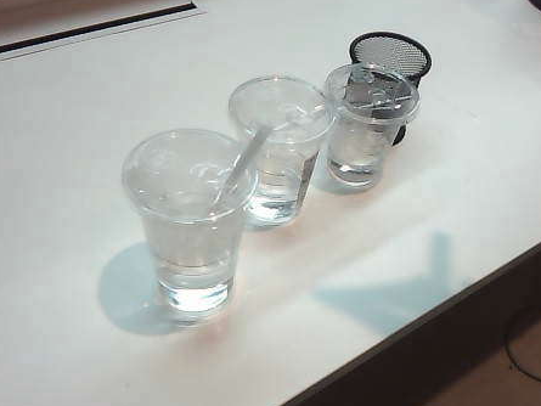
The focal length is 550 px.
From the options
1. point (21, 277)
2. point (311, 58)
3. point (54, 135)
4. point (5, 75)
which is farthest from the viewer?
point (311, 58)

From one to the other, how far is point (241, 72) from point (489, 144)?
0.332 meters

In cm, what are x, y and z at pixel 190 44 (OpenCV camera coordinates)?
(-10.9, -21.6, 77.8)

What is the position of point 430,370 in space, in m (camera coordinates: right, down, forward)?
(0.361, 0.376, 1.207)

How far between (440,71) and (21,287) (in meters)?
0.605

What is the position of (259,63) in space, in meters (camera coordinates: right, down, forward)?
(-0.014, -0.188, 0.763)

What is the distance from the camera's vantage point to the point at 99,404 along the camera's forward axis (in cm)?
43.0

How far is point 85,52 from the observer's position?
744 mm

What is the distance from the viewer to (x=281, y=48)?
2.602ft

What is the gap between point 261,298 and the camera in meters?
0.507

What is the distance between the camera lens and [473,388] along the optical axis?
3.885 ft

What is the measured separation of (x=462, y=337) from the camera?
127.2cm

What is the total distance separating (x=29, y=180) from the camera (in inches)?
22.99

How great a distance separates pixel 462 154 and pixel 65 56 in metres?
0.515

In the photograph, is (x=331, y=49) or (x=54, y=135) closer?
(x=54, y=135)

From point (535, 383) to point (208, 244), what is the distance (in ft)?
3.564

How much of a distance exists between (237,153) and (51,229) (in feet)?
0.766

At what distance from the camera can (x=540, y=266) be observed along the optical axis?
1.438m

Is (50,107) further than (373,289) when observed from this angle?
Yes

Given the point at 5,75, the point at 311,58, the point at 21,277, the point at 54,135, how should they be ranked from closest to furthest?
the point at 21,277, the point at 54,135, the point at 5,75, the point at 311,58

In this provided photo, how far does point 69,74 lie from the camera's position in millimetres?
709

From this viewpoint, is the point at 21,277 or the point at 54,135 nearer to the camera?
the point at 21,277

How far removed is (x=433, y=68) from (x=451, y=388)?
2.409 feet
